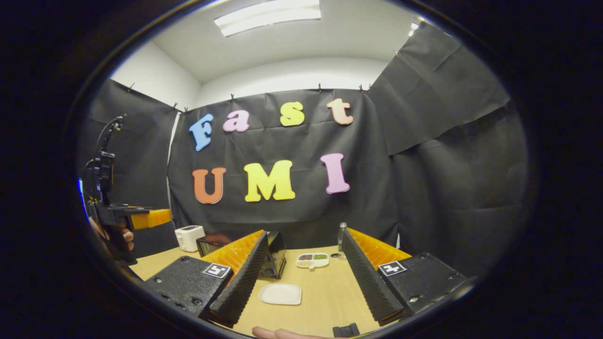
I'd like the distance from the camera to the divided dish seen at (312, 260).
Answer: 627mm
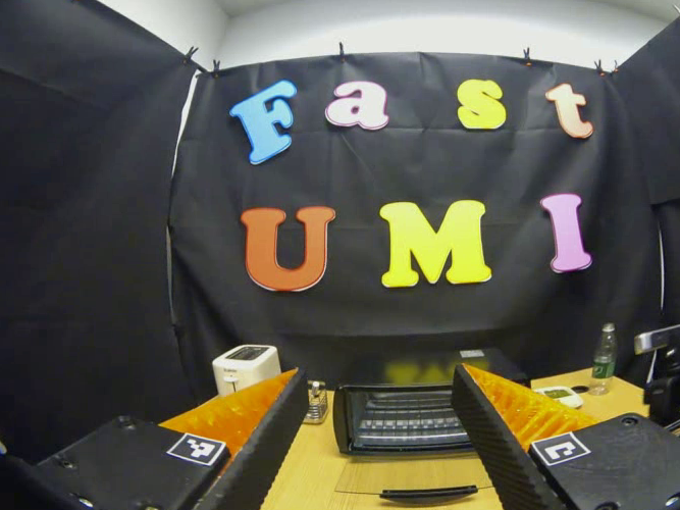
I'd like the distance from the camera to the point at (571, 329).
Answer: 836mm
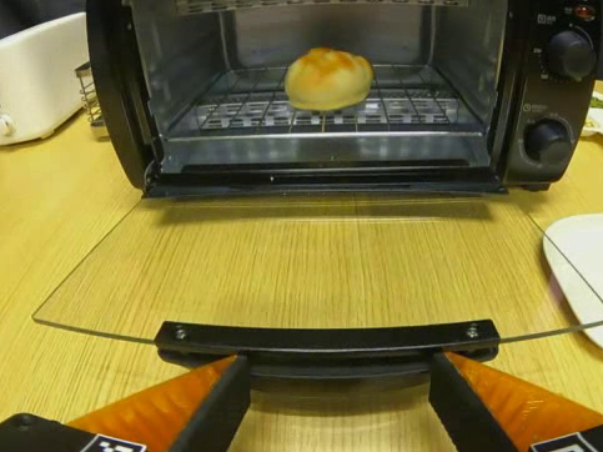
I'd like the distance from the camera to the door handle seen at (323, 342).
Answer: 148mm
